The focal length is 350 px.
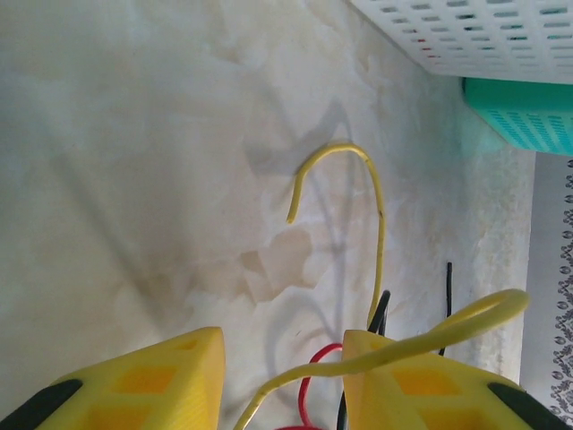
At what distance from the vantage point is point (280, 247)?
137 mm

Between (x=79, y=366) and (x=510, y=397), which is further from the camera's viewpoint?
(x=79, y=366)

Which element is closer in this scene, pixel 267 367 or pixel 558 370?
pixel 267 367

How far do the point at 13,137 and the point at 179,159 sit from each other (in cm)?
4.0

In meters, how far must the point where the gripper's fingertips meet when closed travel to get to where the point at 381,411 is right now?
0.036

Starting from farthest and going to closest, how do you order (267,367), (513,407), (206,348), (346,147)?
(346,147), (267,367), (206,348), (513,407)

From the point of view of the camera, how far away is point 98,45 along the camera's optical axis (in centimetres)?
8.6

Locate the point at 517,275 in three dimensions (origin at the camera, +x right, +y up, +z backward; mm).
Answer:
(339, -82, -500)

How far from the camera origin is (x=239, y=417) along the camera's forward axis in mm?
126

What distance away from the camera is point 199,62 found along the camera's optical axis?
10.6 centimetres

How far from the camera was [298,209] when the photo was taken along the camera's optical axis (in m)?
0.144

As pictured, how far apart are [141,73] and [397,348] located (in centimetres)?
9.1

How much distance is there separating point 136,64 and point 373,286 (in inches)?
6.13

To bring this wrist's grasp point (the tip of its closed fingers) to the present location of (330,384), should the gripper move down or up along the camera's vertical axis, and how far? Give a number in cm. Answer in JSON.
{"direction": "down", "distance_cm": 4.6}

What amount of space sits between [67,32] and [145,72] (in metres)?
0.019

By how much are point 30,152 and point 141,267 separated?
0.126ft

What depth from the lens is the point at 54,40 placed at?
0.259 ft

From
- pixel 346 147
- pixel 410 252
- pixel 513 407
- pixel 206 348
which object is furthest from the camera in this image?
pixel 410 252

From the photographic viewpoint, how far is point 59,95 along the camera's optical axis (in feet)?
0.264

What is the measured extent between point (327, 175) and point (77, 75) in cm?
10.2

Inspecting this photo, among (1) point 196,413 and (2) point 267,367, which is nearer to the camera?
(1) point 196,413

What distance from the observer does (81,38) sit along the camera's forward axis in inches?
3.27

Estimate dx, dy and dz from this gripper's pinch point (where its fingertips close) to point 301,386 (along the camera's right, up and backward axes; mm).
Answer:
(8, -37, -55)

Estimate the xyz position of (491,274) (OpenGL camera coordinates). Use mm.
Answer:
(234, -63, -388)

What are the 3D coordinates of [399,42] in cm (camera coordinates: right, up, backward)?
(6.2, 9.1, -18.2)

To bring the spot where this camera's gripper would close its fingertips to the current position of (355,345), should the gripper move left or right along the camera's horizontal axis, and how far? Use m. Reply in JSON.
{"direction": "right", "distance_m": 0.017}

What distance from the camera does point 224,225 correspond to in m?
0.117
